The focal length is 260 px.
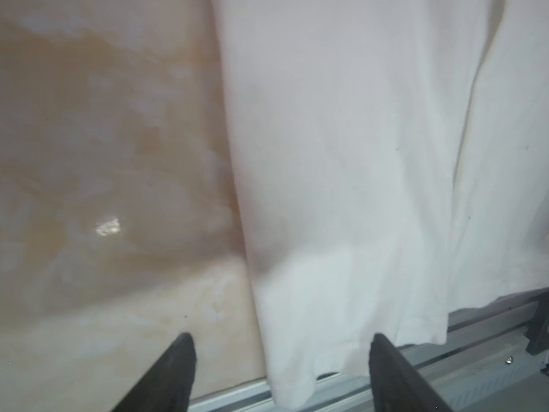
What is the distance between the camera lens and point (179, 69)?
95 mm

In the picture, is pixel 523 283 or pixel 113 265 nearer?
pixel 113 265

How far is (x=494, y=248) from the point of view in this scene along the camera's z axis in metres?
0.187

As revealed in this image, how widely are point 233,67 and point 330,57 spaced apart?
40 mm

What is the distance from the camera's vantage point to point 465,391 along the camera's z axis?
26.0 centimetres

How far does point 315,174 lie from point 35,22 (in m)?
0.108

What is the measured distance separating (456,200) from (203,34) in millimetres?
157

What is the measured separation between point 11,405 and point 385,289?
19.0 centimetres

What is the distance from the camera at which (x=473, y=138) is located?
14.4 centimetres

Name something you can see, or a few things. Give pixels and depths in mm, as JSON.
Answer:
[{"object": "metal rail", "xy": [491, 347], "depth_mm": 247}]

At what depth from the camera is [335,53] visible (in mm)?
105

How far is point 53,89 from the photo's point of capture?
86mm

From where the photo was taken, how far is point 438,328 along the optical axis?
181 millimetres

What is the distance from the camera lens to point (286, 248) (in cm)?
13.5

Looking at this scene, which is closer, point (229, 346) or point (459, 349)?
point (229, 346)

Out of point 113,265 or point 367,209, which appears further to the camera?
point 367,209

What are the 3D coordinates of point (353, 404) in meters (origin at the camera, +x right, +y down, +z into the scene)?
(0.061, 0.142, 0.203)

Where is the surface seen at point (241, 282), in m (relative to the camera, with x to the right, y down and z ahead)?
(-0.017, 0.036, 0.136)
